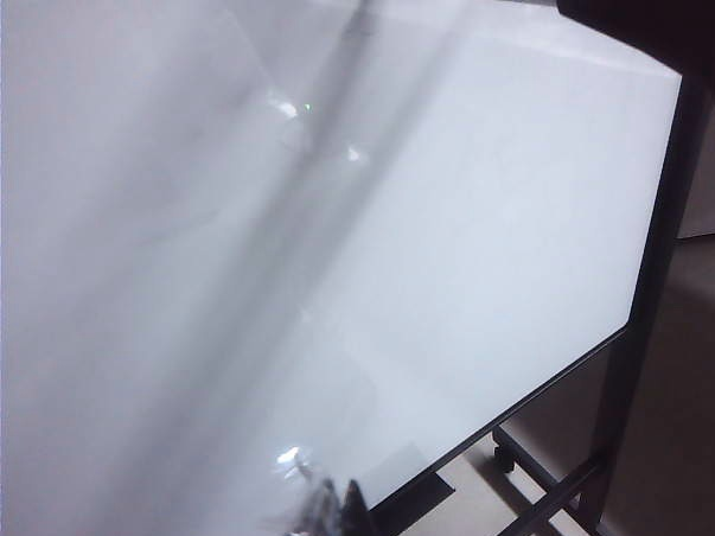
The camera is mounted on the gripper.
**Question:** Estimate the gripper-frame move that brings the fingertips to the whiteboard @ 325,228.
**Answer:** Left by 3.2 cm, down by 4.9 cm, forward by 24.0 cm.

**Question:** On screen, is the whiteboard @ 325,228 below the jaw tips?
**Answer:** No.

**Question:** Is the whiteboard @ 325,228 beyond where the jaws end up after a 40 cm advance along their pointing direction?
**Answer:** No.

